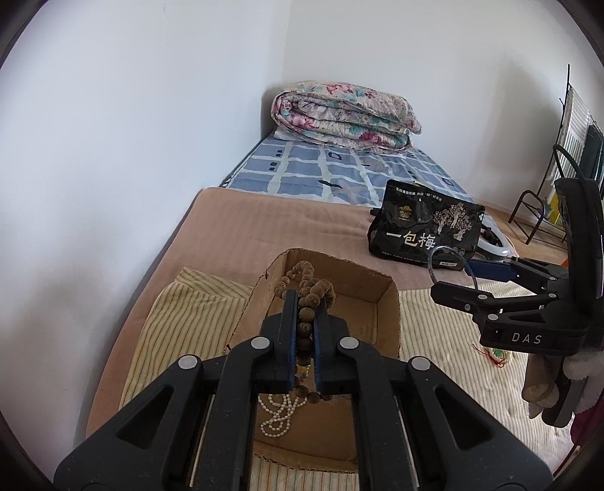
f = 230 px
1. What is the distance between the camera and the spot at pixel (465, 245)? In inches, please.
15.6
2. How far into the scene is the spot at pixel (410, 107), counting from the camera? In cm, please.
91.9
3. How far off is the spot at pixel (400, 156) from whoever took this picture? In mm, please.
1112
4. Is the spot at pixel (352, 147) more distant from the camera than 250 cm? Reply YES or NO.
NO
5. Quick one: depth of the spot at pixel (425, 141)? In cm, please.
143.0
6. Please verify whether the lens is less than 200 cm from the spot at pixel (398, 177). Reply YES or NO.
YES
